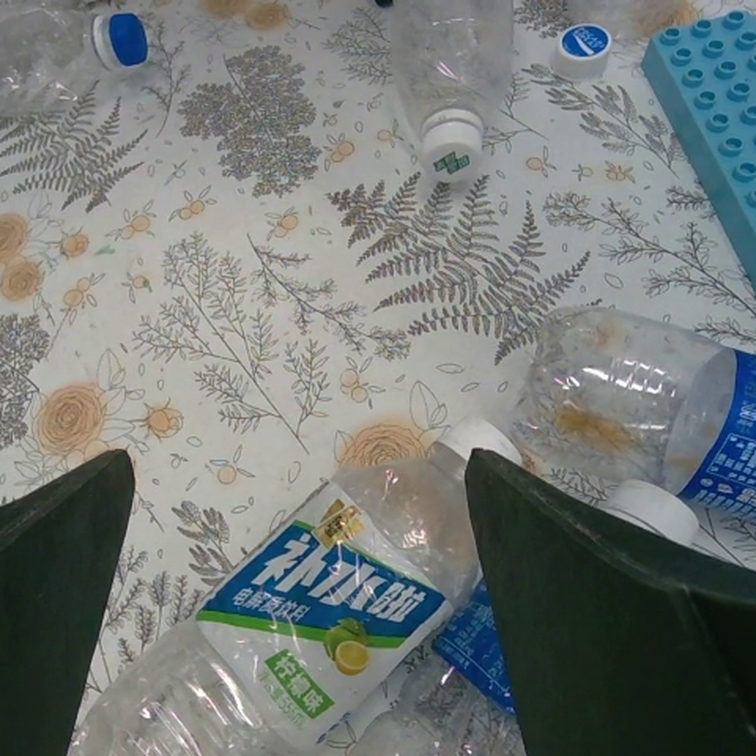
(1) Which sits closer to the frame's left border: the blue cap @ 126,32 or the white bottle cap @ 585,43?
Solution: The blue cap.
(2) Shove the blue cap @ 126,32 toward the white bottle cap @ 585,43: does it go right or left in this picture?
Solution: Right.
